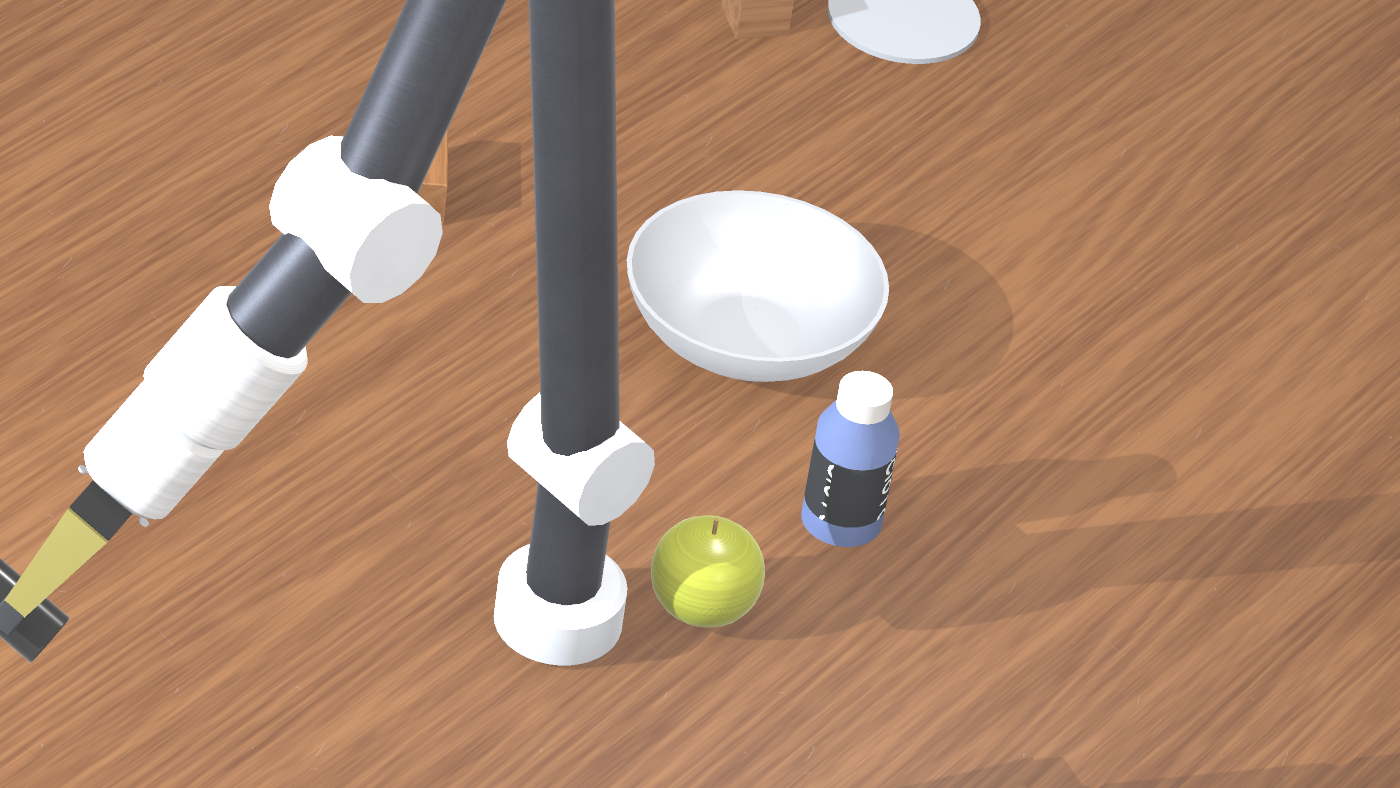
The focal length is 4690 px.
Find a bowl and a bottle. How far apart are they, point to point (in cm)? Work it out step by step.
Bowl: pixel (756, 284), depth ≈ 279.0 cm
Bottle: pixel (852, 463), depth ≈ 259.2 cm
Gap across the image ≈ 11.5 cm
Depth gap = 279.0 - 259.2 = 19.8 cm
Straight-line distance = sqrt(gap across the image^2 + depth gap^2) = sqrt(11.5^2 + 19.8^2) = 22.9 cm
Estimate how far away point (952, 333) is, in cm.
278.5
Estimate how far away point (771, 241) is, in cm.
279.4
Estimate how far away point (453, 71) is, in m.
2.10
